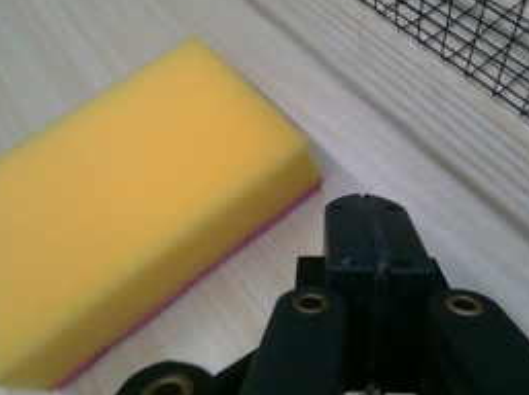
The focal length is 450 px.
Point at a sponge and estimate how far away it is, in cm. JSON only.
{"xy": [75, 233], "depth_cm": 13.0}
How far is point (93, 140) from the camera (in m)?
0.145
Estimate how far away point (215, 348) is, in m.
0.140
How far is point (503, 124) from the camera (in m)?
0.165
